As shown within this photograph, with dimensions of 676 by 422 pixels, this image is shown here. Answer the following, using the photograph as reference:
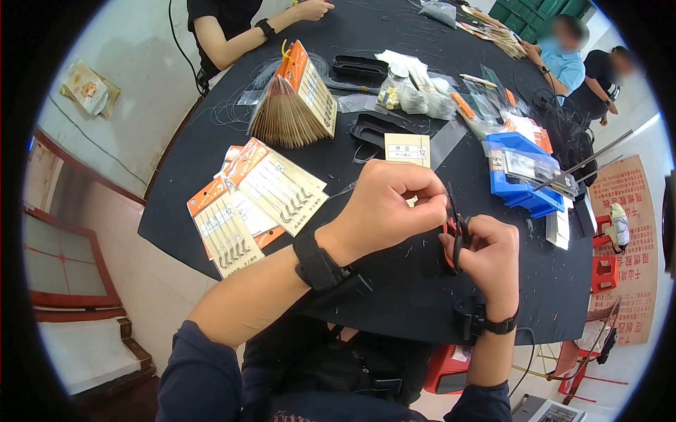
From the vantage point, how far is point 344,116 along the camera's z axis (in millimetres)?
326

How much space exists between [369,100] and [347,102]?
0.134 feet

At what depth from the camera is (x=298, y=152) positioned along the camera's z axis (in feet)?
0.998

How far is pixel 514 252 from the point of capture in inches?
7.89

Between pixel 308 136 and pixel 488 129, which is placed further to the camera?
pixel 488 129

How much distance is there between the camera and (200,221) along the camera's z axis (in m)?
0.255

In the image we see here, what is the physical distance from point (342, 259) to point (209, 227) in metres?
0.198

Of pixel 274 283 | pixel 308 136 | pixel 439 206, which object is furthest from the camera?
pixel 308 136

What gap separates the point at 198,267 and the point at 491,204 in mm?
484

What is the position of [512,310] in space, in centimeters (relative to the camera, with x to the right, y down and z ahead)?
(20.3, 10.8, 20.0)

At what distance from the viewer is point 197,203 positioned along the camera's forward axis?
0.257m

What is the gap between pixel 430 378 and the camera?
0.541 metres

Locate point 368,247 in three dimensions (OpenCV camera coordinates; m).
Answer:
(0.016, 0.021, 0.200)

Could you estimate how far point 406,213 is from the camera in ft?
0.596

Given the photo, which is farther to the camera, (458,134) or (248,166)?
(458,134)

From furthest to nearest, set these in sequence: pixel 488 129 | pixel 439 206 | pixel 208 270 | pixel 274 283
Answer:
pixel 488 129 > pixel 208 270 > pixel 274 283 > pixel 439 206

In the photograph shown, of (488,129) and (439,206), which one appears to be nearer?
(439,206)

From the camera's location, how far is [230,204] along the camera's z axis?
265mm

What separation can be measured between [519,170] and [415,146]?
0.202 m

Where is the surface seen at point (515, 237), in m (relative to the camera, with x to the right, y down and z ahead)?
(0.192, 0.015, 0.199)

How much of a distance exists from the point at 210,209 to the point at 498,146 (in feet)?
1.594

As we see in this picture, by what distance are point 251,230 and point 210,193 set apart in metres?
0.086

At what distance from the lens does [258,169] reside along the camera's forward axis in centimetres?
27.6
